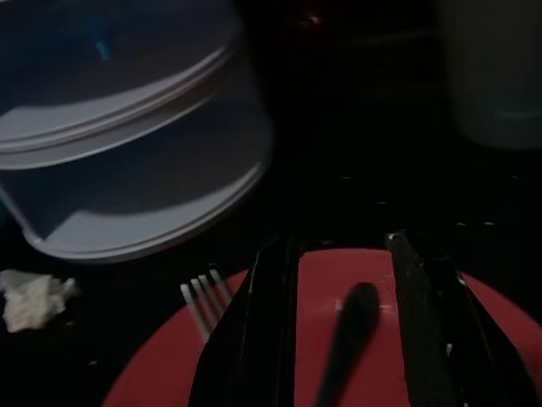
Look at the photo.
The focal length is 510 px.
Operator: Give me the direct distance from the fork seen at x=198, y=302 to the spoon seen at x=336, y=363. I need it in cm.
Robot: 9.3
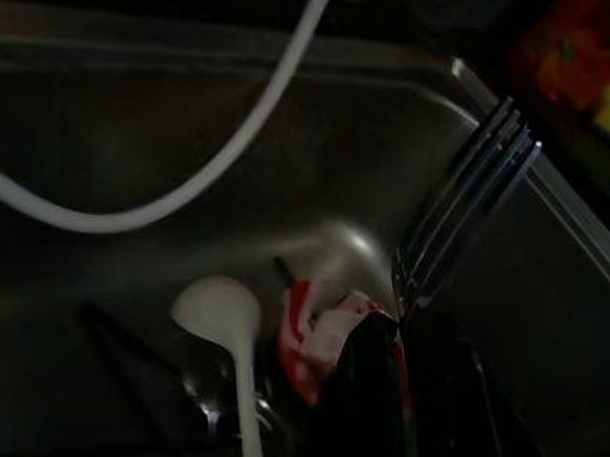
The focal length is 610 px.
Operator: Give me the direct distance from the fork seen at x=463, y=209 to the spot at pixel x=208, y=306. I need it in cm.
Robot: 34.8
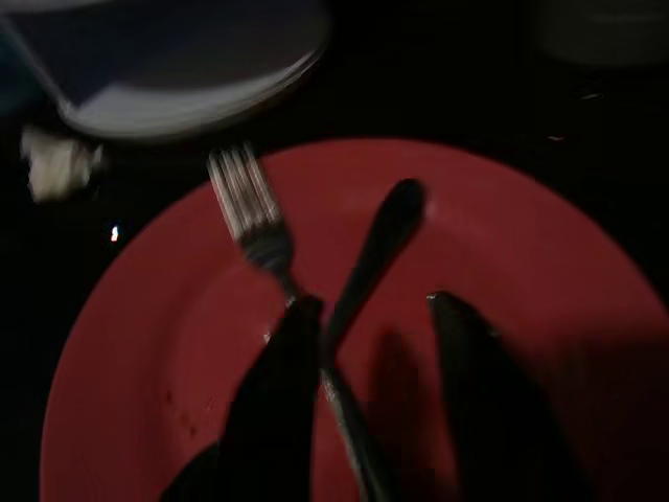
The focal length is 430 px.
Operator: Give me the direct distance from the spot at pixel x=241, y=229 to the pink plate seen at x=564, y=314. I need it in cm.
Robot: 13.8
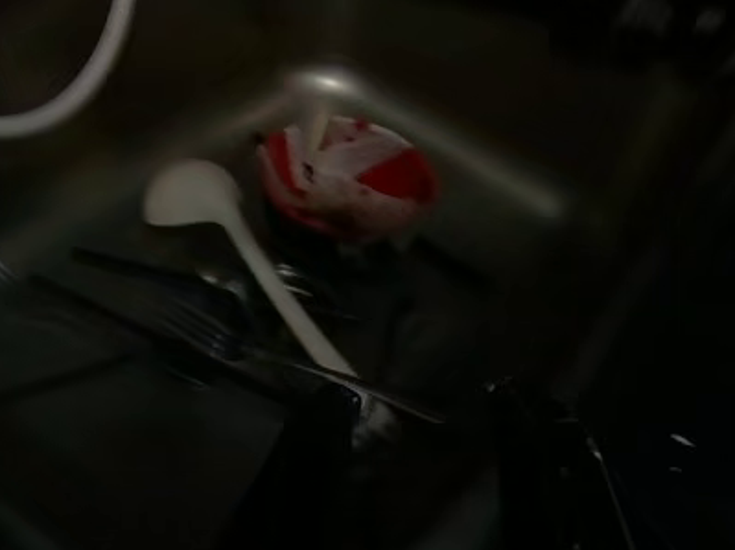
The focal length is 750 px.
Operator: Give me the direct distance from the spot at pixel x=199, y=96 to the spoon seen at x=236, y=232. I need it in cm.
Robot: 13.8
